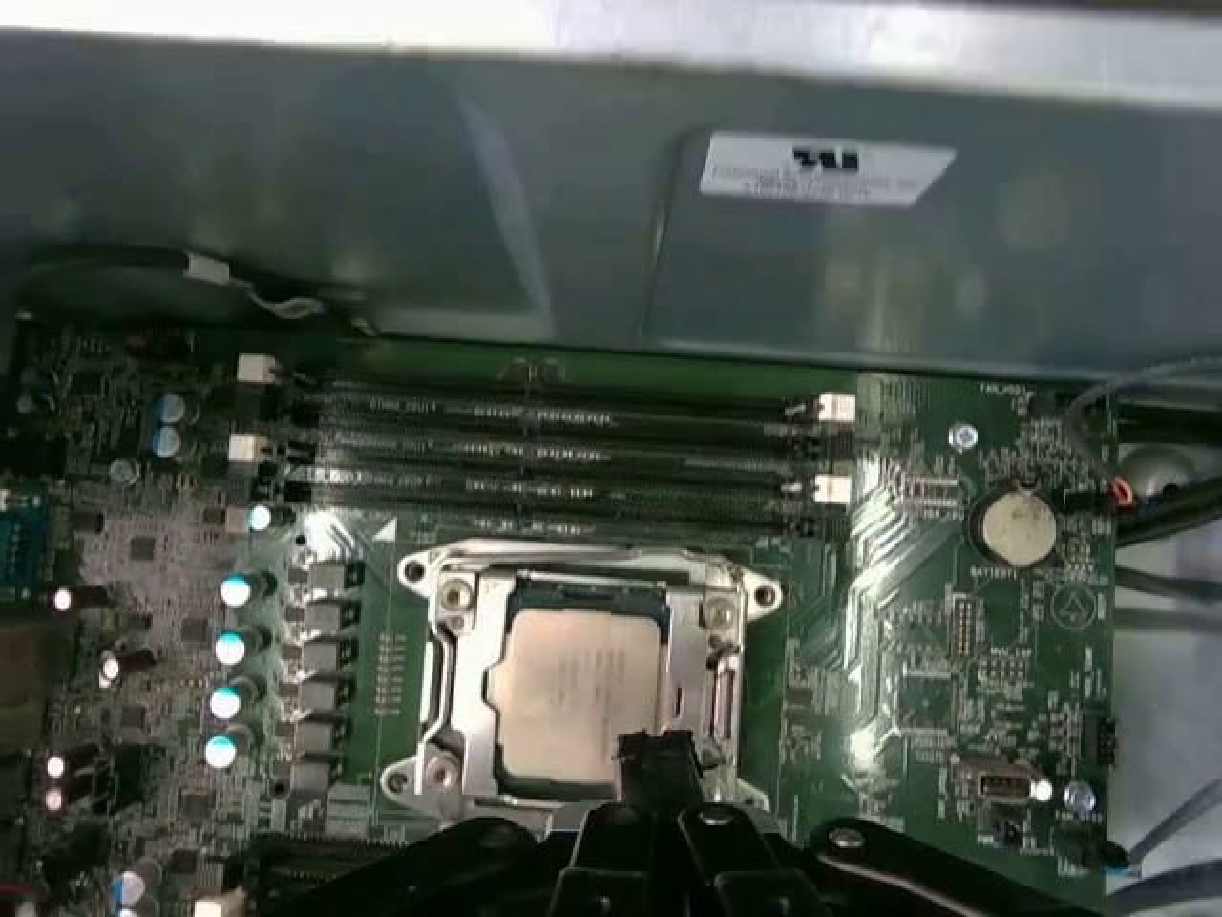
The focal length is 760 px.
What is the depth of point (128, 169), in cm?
11.9
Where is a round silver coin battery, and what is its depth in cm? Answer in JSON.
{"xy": [1012, 526], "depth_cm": 19.9}
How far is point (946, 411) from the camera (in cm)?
20.7
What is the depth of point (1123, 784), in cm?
21.5
